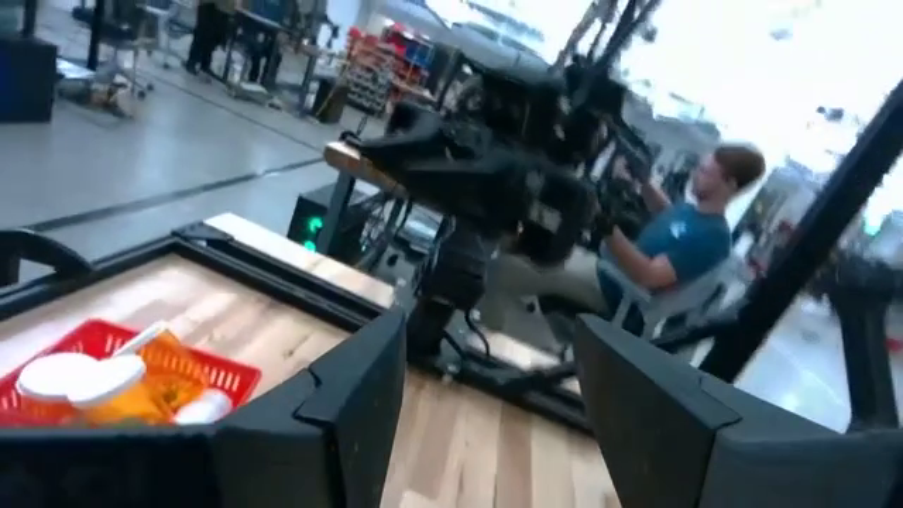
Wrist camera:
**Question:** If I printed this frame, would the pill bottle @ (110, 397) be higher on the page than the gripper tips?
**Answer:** nope

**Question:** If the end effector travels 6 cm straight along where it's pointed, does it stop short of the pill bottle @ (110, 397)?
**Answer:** yep

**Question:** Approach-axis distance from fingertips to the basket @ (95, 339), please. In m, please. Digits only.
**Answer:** 0.243

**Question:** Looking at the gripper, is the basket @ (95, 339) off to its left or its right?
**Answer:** left

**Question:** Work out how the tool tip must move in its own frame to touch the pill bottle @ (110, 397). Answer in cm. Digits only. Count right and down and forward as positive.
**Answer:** (-23.7, 13.2, 15.1)

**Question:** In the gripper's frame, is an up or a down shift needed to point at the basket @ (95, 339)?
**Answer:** down

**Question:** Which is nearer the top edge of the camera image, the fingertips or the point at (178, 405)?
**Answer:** the fingertips

